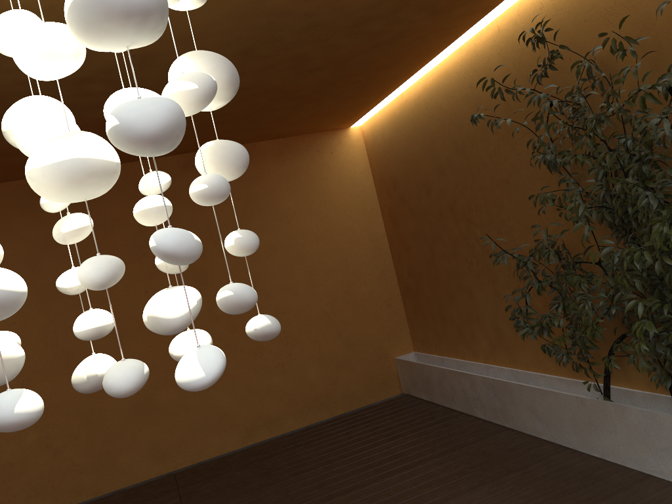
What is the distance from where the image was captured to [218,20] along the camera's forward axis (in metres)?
3.08

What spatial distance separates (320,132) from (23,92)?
3.41 metres

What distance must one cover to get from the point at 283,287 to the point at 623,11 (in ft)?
13.1

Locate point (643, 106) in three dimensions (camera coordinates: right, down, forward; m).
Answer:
(1.46, -0.69, 2.77)

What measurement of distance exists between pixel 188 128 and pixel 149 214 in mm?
4056

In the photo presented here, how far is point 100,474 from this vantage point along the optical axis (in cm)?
537

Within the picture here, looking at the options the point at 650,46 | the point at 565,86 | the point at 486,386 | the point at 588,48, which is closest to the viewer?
the point at 650,46

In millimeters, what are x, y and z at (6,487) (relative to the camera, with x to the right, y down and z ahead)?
(-2895, 2069, 5119)

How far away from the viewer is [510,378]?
484 cm

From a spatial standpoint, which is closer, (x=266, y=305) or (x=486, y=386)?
(x=486, y=386)

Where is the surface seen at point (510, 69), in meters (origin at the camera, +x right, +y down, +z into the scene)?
(1.21, -1.27, 4.04)

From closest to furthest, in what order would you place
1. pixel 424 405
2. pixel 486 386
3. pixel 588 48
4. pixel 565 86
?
pixel 588 48
pixel 565 86
pixel 486 386
pixel 424 405

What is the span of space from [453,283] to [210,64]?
4.43 m

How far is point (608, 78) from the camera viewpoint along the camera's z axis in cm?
330

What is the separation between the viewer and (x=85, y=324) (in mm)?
1122

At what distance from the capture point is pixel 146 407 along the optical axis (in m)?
5.55

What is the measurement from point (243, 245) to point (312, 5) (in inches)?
92.0

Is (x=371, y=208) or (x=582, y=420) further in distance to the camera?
(x=371, y=208)

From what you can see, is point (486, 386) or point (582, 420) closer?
point (582, 420)

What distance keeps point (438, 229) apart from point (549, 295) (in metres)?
1.48

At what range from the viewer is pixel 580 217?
9.96 ft

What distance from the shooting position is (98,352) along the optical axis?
17.9 ft

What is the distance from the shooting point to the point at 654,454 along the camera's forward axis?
10.7ft
